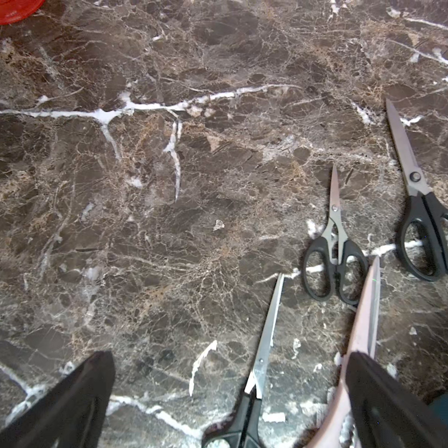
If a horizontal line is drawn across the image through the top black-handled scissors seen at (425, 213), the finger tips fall below it.
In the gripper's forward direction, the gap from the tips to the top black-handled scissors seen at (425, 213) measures 145 mm.
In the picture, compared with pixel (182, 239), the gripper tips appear lower.
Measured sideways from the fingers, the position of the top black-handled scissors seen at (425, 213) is 178 mm right.
